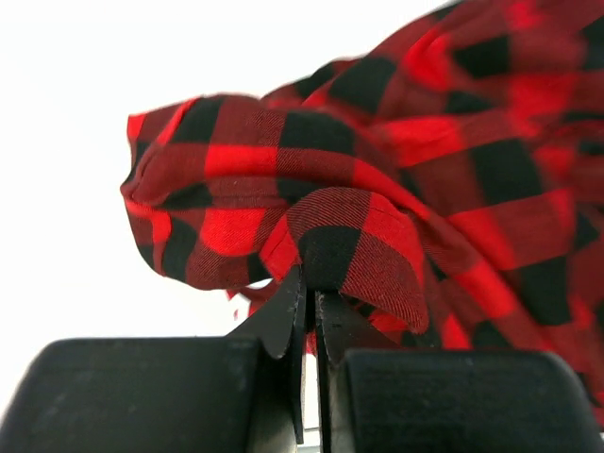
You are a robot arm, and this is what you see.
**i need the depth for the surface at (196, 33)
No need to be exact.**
The surface at (196, 33) is at a depth of 30 cm.

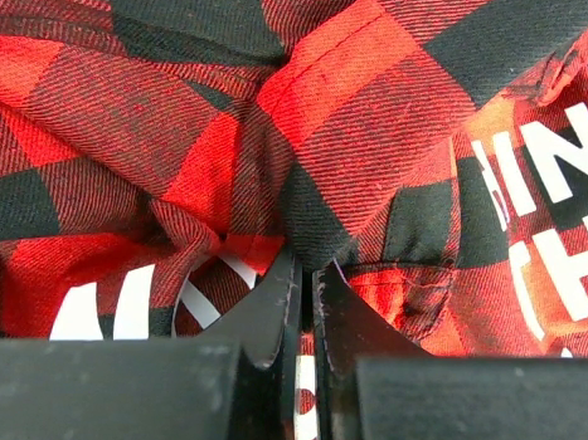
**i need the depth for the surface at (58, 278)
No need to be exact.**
The surface at (58, 278) is at a depth of 12 cm.

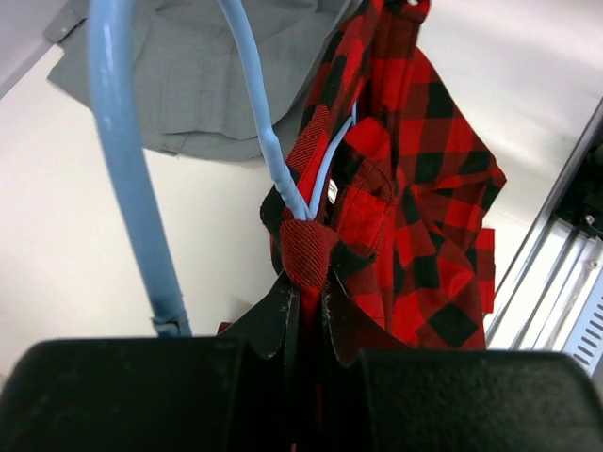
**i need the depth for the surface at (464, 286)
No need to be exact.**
The surface at (464, 286) is at a depth of 37 cm.

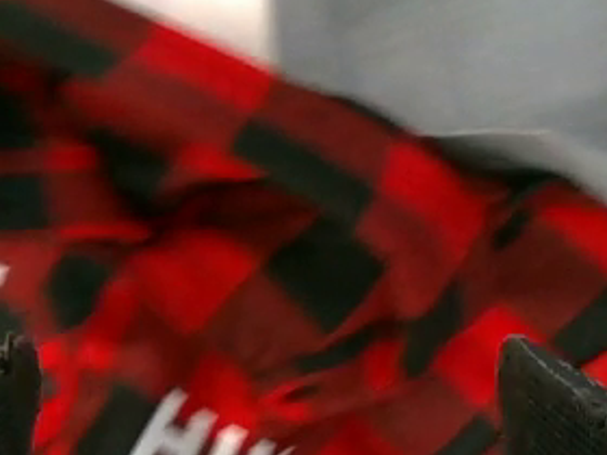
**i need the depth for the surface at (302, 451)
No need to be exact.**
The surface at (302, 451) is at a depth of 33 cm.

